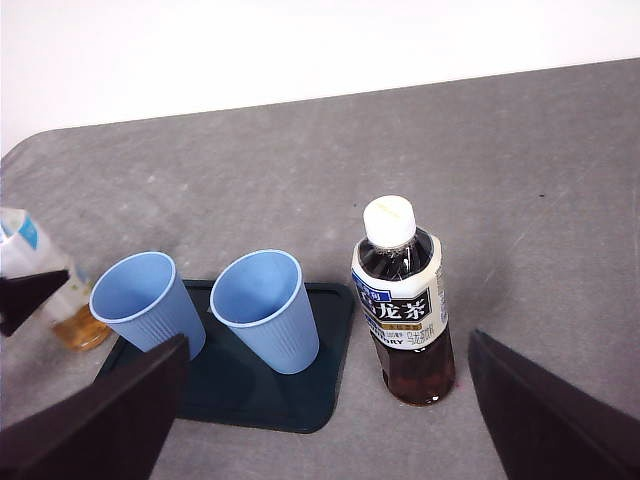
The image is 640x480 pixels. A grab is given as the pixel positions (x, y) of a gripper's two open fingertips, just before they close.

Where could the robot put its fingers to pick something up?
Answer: [[107, 333], [185, 271]]

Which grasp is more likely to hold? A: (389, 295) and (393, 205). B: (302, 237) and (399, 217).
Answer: A

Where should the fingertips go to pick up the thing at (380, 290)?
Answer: [[342, 264], [450, 248]]

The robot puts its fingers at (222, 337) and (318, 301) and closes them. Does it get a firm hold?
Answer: Yes

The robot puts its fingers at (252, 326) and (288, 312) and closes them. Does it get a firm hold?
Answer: No

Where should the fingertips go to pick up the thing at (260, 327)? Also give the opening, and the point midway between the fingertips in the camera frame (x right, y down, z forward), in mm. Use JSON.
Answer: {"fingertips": [[221, 330], [309, 279]], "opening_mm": 90, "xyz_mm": [-56, 60, 407]}

